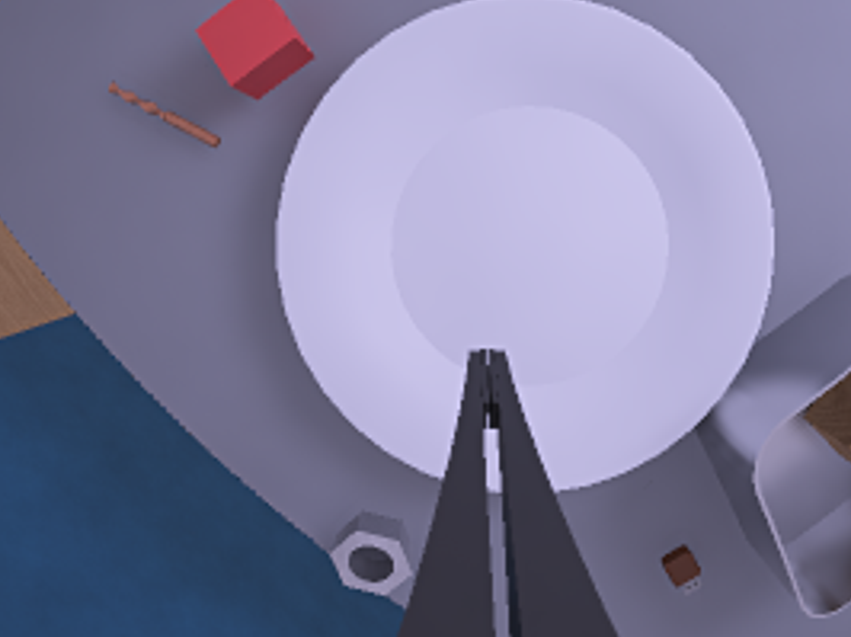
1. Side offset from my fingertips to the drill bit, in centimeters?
15.4 to the left
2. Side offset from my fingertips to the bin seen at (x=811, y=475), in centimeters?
20.2 to the right
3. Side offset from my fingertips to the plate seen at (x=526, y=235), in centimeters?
2.2 to the right
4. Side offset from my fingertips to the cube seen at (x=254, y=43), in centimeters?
9.6 to the left
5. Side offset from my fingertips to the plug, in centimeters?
12.1 to the right
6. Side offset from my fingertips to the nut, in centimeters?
6.1 to the left
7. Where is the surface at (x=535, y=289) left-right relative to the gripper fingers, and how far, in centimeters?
2.7 to the right
